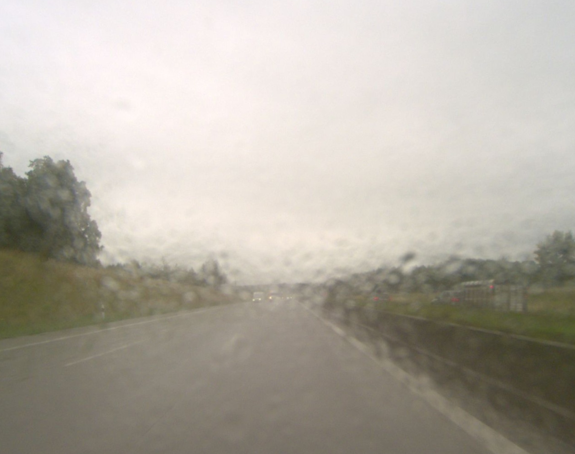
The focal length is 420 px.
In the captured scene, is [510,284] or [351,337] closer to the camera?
[351,337]

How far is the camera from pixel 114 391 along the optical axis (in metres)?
7.00

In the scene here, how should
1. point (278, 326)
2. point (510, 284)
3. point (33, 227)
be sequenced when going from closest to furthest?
1. point (278, 326)
2. point (510, 284)
3. point (33, 227)

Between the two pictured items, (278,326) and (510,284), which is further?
(510,284)

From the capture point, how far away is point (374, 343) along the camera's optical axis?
39.7 feet

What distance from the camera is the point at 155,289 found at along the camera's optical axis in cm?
6012

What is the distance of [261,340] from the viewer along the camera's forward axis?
552 inches

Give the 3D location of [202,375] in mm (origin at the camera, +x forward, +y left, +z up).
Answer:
(8224, 1766, -3088)

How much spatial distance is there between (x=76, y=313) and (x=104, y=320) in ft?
12.6

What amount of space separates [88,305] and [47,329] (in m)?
12.9

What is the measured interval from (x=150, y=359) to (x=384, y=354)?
6.11m

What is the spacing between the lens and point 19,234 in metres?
54.6

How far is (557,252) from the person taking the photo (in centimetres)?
6372

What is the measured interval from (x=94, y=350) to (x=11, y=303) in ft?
54.2

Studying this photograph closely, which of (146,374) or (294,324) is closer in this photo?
(146,374)

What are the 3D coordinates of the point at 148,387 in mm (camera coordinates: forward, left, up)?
(7255, 2573, -2953)

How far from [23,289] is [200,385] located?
1106 inches

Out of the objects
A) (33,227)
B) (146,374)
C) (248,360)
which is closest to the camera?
(146,374)

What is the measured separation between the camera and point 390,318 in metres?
11.1

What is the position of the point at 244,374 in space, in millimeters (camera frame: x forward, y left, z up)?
(8140, 889, -3030)

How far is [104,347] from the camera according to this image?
13.6 meters

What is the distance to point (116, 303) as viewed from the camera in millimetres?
39210

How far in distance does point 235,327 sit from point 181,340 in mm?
4836
